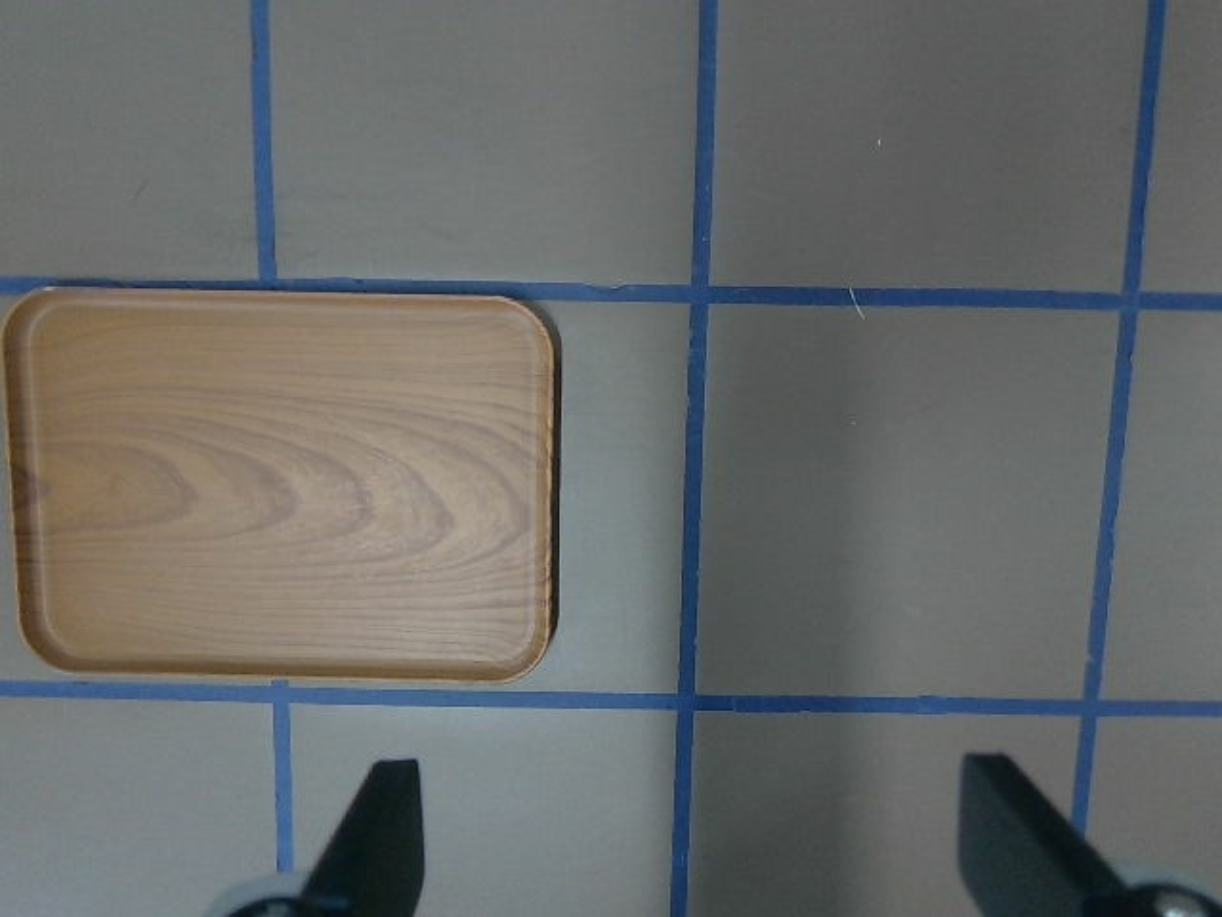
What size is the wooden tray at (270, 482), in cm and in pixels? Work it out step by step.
True size ≈ 31.2 cm
Opposite edges: (15, 479), (553, 490)
Apparent size = √((553 - 15)² + (490 - 479)²) = 538 px
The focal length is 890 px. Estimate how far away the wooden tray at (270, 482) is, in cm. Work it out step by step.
Depth = focal length × true size / apparent size = 890 × 31.2 / 538 = 51.6 cm
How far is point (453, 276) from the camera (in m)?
0.50
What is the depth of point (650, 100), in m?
0.49
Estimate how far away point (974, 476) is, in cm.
51.2
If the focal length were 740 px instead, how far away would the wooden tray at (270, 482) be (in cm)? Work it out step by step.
Depth = focal length × true size / apparent size = 740 × 31.2 / 538 = 42.9 cm
